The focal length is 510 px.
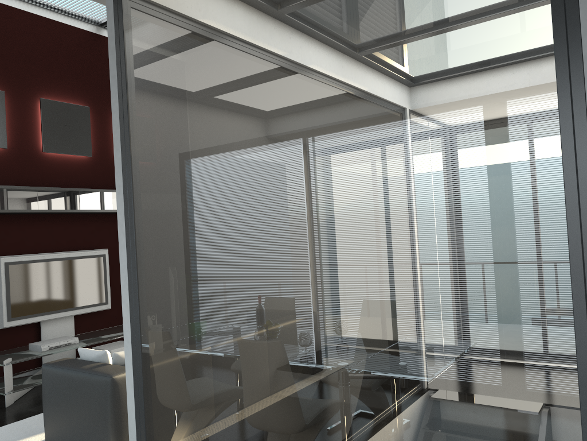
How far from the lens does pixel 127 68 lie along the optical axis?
2176 millimetres

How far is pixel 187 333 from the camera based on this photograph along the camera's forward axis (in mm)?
1994

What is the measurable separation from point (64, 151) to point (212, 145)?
17.7 ft

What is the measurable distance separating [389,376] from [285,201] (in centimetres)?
64

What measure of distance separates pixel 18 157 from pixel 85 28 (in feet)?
6.90

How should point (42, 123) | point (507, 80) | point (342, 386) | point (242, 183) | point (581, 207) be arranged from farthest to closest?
point (42, 123) > point (242, 183) > point (342, 386) > point (507, 80) > point (581, 207)

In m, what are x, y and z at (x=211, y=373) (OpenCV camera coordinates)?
(-0.31, 0.58, 1.92)

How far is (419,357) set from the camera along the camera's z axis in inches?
57.1

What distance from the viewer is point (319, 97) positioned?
64.1 inches

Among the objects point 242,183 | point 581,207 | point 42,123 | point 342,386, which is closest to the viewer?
point 581,207

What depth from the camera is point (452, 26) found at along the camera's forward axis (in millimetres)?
1380

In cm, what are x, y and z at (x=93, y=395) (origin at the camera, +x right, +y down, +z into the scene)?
(-141, 123, 357)

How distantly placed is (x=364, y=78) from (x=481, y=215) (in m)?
0.53

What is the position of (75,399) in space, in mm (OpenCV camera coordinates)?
(-1579, 1300, 3690)

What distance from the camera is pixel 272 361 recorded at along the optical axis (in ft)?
5.76

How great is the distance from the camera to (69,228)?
6.59 metres

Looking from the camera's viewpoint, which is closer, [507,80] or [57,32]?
[507,80]

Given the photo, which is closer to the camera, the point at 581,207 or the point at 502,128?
the point at 581,207

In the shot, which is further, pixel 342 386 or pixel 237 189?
pixel 237 189

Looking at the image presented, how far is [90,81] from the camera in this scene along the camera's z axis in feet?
22.9

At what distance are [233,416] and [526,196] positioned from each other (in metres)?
1.26

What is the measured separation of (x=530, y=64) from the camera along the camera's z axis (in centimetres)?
127

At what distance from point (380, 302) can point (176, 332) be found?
91 centimetres
